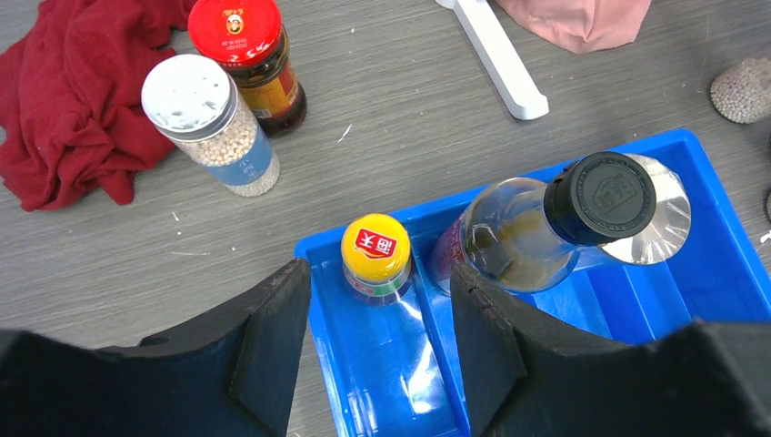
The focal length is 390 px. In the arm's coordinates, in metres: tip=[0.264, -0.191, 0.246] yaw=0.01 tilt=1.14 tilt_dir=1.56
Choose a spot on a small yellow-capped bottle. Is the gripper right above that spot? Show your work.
Small yellow-capped bottle: pixel (375, 248)
Where the gripper would land: (375, 280)
Gap right in the picture ≈ 0.000 m
Gap up in the picture ≈ 0.014 m
Picture right, in the arm's axes = (cos(yaw), sin(yaw)) = (cos(0.01), sin(0.01)) = (1.000, 0.010)
Picture up, in the arm's axes = (-sin(yaw), cos(yaw)) = (-0.010, 1.000)
Move = gap right · picture right + gap up · picture up = 0.000 · (1.000, 0.010) + 0.014 · (-0.010, 1.000) = (0.000, 0.014) m
Goal = tip + move = (0.264, -0.191) + (0.000, 0.014) = (0.264, -0.177) m
Length of the move = √(0.000² + 0.014²) = 0.014 m
Lined up (within 0.02 m)? 0.014 < 0.02, so yes
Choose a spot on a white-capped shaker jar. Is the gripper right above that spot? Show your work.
White-capped shaker jar: pixel (195, 96)
Where the gripper would land: (375, 280)
Gap right in the picture ≈ -0.116 m
Gap up in the picture ≈ 0.120 m
Picture right, in the arm's axes = (cos(yaw), sin(yaw)) = (cos(0.01), sin(0.01)) = (1.000, 0.010)
Picture up, in the arm's axes = (-sin(yaw), cos(yaw)) = (-0.010, 1.000)
Move = gap right · picture right + gap up · picture up = -0.116 · (1.000, 0.010) + 0.120 · (-0.010, 1.000) = (-0.117, 0.119) m
Goal = tip + move = (0.264, -0.191) + (-0.117, 0.119) = (0.147, -0.072) m
Length of the move = √((-0.117)² + 0.119²) = 0.167 m
Lined up (within 0.02 m)? 0.167 ≥ 0.02, so no
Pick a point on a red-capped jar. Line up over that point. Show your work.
Red-capped jar: pixel (235, 32)
Where the gripper would land: (375, 280)
Gap right in the picture ≈ -0.100 m
Gap up in the picture ≈ 0.178 m
Picture right, in the arm's axes = (cos(yaw), sin(yaw)) = (cos(0.01), sin(0.01)) = (1.000, 0.010)
Picture up, in the arm's axes = (-sin(yaw), cos(yaw)) = (-0.010, 1.000)
Move = gap right · picture right + gap up · picture up = -0.100 · (1.000, 0.010) + 0.178 · (-0.010, 1.000) = (-0.102, 0.177) m
Goal = tip + move = (0.264, -0.191) + (-0.102, 0.177) = (0.162, -0.014) m
Length of the move = √((-0.102)² + 0.177²) = 0.204 m
Lined up before moving (within 0.02 m)? 0.204 ≥ 0.02, so no
